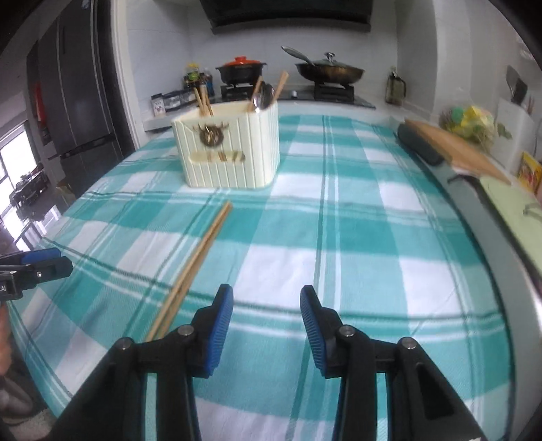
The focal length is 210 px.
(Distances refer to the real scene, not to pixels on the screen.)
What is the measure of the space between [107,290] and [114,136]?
0.93m

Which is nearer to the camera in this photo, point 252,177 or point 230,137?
point 230,137

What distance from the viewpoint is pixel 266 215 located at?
0.28 meters

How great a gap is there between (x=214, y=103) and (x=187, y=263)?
824 millimetres

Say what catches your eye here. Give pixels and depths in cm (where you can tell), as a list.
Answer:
- wooden cutting board [456,149]
- dark fridge [78,96]
- lidded wok [330,71]: 68.3 cm
- cream utensil holder [231,153]: 29.8 cm

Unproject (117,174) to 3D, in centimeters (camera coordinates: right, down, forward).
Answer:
(-41.1, -13.2, 45.7)

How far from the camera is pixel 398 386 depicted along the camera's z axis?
0.156 ft

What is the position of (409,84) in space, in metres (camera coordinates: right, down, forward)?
(0.696, -0.691, 0.735)

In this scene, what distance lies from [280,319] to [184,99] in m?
1.11

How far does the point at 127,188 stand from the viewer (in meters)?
0.38

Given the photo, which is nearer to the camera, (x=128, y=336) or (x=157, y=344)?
(x=157, y=344)

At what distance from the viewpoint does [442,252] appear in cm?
21.0

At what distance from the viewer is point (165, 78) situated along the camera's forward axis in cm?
83.1

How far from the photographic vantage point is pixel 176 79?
0.92 metres

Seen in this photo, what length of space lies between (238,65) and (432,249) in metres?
0.97

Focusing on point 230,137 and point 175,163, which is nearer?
point 230,137

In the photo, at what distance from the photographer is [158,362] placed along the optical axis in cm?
5.7

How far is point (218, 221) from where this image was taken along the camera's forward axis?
0.889 ft
